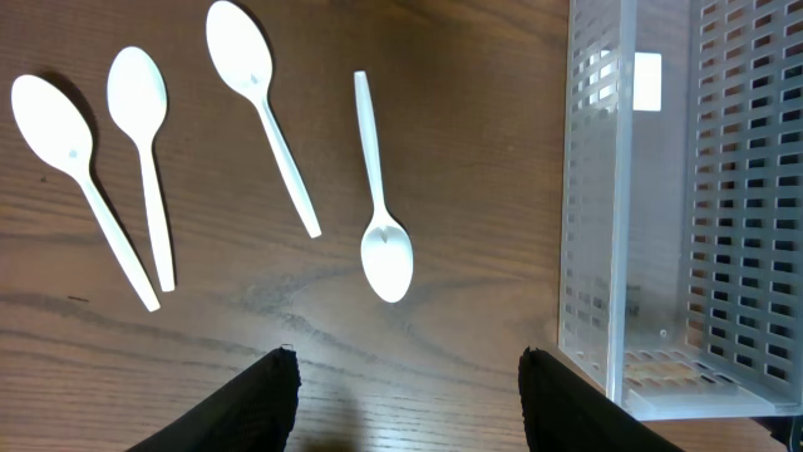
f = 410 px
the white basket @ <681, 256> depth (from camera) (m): 0.32
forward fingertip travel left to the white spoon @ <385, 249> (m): 0.19
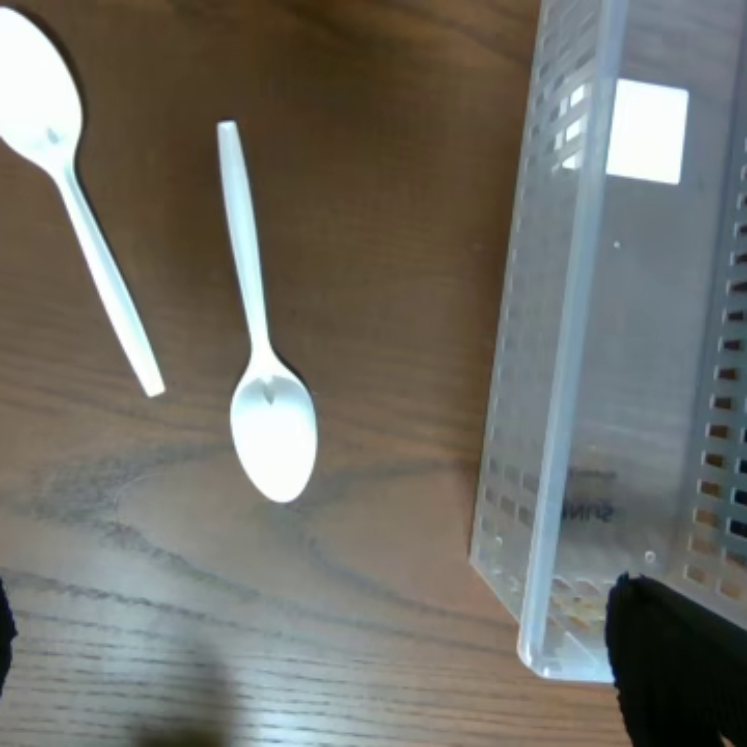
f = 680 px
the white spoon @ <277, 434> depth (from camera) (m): 0.30
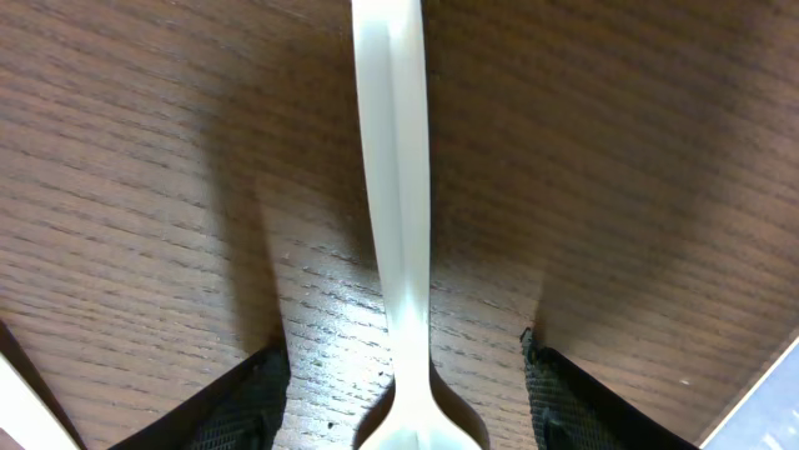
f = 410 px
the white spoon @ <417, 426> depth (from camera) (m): 0.10
